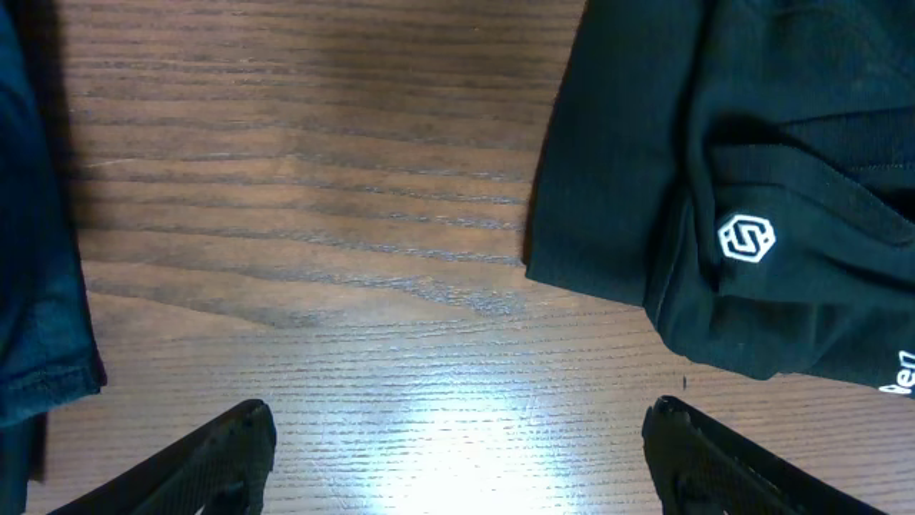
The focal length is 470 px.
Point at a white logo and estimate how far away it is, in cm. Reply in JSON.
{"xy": [748, 233], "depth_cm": 16.5}
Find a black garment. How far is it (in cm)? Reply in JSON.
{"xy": [735, 113], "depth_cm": 18.3}
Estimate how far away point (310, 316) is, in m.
0.194
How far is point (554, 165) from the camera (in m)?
0.193
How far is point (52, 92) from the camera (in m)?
0.177
